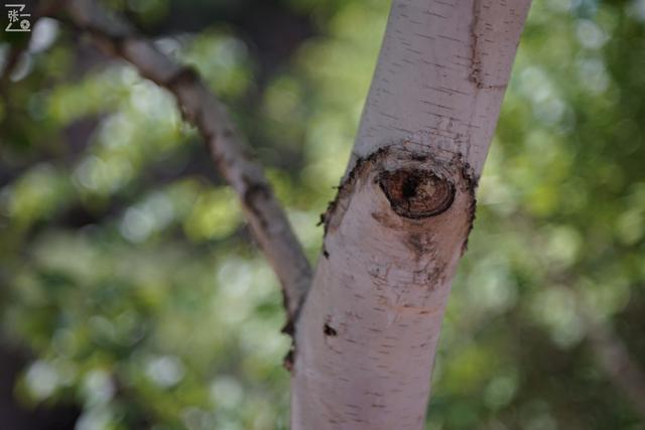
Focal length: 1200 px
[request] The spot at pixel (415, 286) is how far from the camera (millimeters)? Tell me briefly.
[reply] Approximately 685 mm.
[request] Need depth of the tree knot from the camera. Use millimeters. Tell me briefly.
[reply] 655 mm or so.
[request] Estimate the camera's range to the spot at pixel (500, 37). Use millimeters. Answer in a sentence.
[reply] It's 666 mm away.
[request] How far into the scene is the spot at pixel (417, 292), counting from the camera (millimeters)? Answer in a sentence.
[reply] I'd estimate 688 mm.
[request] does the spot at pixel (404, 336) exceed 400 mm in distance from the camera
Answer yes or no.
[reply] Yes.
